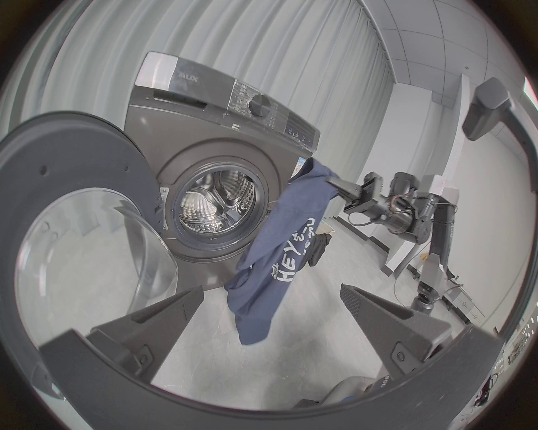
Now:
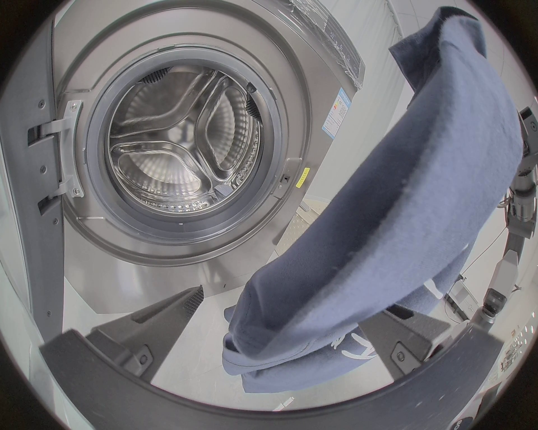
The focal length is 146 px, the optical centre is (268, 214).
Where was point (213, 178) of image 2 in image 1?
[225, 206]
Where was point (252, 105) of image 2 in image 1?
[248, 177]
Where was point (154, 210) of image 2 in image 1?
[197, 232]
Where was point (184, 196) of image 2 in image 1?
[206, 219]
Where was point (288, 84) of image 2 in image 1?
[265, 168]
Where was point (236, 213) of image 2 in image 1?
[242, 232]
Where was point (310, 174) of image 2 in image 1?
hidden
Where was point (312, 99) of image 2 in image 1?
[280, 171]
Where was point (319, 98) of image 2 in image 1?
[285, 168]
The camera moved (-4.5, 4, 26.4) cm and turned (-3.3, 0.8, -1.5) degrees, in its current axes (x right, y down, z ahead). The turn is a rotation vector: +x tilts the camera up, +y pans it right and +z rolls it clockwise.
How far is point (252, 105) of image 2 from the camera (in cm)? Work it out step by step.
Same point in image 1: (248, 177)
Lens distortion: too large to triangulate
Estimated depth ≈ 22.1 cm
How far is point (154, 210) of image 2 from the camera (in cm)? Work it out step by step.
Same point in image 1: (197, 232)
Lens distortion: too large to triangulate
Estimated depth ≈ 25.5 cm
